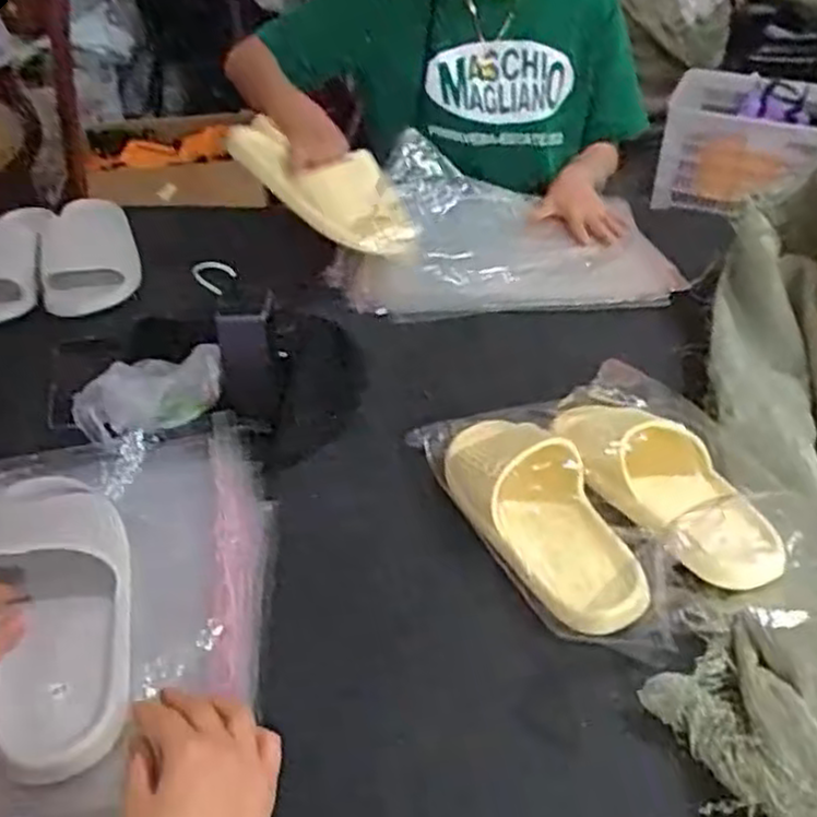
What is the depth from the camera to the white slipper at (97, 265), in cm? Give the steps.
Opposite edges: (87, 199), (87, 316)
Physical span across the view ≈ 14.9 cm
Span in pixels = 316 − 199 = 117 px
Focal length ≈ 830 px
Depth = focal length × physical span ÷ span in pixels = 830 × 14.9 ÷ 117 = 105.7 cm
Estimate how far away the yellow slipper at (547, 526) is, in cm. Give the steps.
Opposite edges: (475, 423), (627, 627)
Physical span across the view ≈ 20.5 cm
Span in pixels = √((627 − 475)² + (627 − 423)²) = 254 px
Depth = focal length × physical span ÷ span in pixels = 830 × 20.5 ÷ 254 = 67.0 cm
